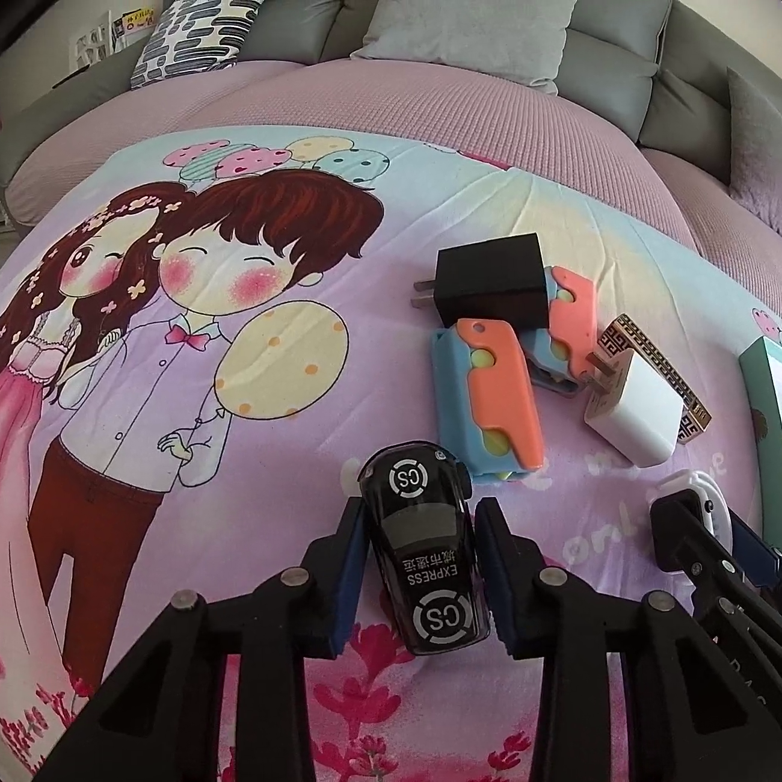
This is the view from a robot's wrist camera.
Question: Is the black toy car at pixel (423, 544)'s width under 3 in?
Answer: Yes.

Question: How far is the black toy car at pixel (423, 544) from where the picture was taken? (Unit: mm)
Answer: About 101 mm from the camera.

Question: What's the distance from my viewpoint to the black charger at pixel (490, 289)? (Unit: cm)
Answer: 14.9 cm, roughly.

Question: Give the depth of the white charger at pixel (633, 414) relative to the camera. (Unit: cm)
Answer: Looks like 14.1 cm.

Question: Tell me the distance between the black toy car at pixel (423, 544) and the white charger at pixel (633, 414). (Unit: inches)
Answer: Estimated: 4.2 in.

